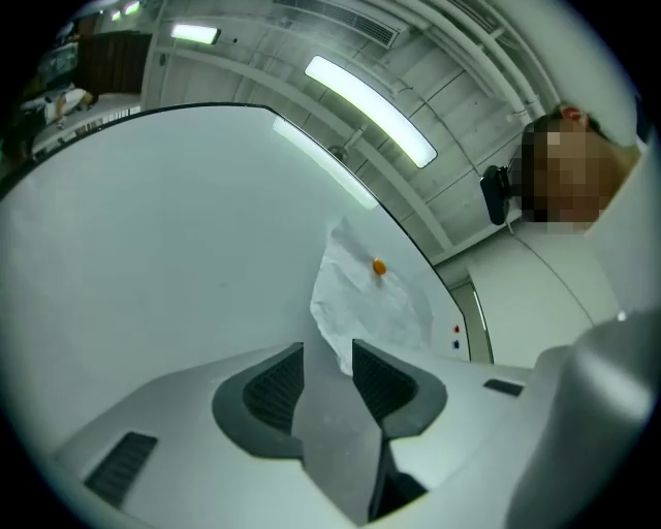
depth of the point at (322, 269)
roughly 19.5 cm

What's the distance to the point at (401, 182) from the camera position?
roughly 119.3 cm

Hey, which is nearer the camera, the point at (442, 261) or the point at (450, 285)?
the point at (450, 285)

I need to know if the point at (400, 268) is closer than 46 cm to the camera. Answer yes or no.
yes

